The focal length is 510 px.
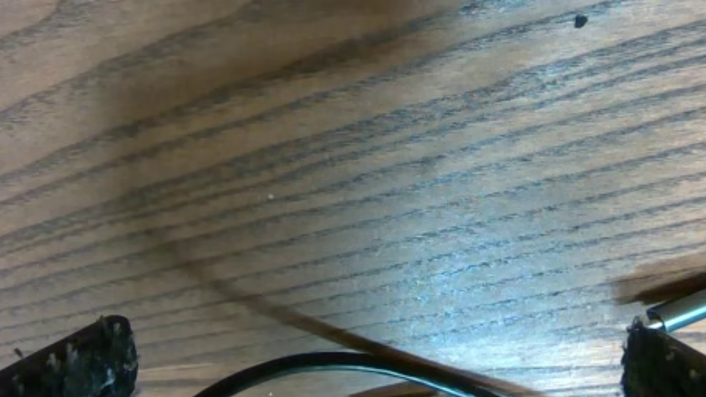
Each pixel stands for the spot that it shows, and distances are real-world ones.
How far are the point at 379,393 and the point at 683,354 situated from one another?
0.103 m

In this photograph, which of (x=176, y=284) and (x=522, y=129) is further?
(x=176, y=284)

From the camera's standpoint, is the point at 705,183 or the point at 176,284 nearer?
the point at 705,183

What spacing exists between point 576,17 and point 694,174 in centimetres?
5.2

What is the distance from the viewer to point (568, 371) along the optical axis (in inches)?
6.02

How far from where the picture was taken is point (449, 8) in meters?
0.111

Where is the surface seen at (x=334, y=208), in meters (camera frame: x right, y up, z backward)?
(-0.005, -0.003, -0.136)

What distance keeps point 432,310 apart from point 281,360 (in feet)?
0.163

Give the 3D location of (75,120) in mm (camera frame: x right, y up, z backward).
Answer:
(-70, 20, -132)

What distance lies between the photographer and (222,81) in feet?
0.404

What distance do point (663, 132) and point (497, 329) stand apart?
7.1cm

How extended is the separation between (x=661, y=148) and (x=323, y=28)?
8.8 cm

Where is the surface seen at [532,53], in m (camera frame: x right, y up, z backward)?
(0.042, 0.034, -0.113)

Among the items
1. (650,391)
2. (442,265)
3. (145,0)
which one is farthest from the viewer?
(442,265)

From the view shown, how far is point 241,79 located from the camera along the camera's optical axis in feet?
0.402

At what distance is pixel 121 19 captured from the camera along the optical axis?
0.391 ft

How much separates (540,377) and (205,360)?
104 mm

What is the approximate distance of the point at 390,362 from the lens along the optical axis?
0.157 metres

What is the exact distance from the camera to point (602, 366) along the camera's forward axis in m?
0.151

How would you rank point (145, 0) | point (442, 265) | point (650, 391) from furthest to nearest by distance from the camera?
point (442, 265), point (145, 0), point (650, 391)

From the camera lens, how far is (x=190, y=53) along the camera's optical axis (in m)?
0.121

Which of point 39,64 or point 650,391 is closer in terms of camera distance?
point 650,391

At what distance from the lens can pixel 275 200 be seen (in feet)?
0.447
